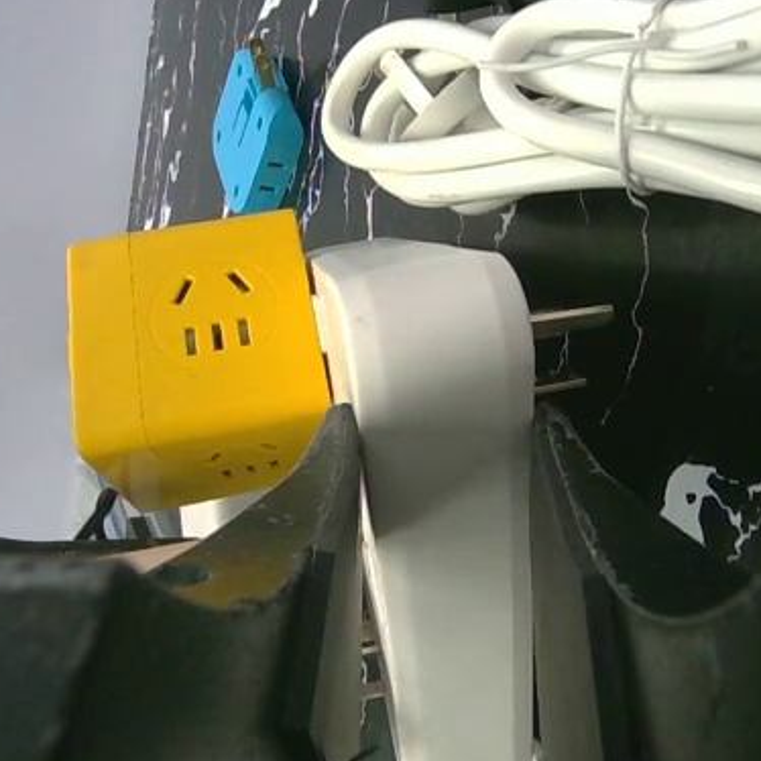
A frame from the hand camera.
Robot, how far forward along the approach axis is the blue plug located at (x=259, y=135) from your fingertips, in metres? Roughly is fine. 0.19
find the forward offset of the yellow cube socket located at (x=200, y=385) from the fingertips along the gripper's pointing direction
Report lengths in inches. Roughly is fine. 1
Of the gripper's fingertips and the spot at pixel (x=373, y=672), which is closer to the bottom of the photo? the spot at pixel (x=373, y=672)
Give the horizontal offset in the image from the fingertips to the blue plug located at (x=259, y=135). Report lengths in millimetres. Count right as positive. -82
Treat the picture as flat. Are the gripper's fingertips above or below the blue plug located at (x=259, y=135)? below
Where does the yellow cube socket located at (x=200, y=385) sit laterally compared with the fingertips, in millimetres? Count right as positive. -58
